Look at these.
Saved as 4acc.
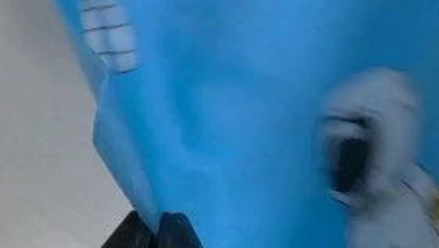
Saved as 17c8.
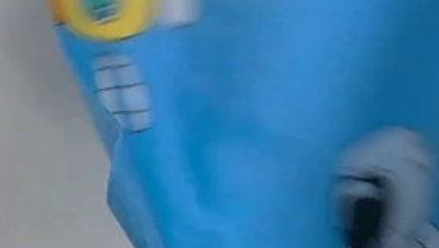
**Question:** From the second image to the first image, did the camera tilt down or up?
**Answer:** Down.

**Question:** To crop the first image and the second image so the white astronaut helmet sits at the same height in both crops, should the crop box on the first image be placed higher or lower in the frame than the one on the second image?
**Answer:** Higher.

